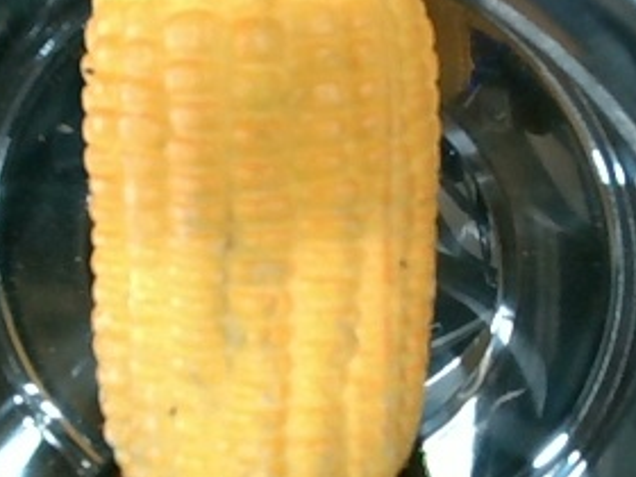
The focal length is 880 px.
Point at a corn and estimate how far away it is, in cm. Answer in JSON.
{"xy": [260, 96], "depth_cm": 11.4}
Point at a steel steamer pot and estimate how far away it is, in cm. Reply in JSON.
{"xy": [584, 278], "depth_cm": 21.3}
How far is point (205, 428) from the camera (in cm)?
12.2
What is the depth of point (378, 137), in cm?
12.0
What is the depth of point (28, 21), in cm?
19.4
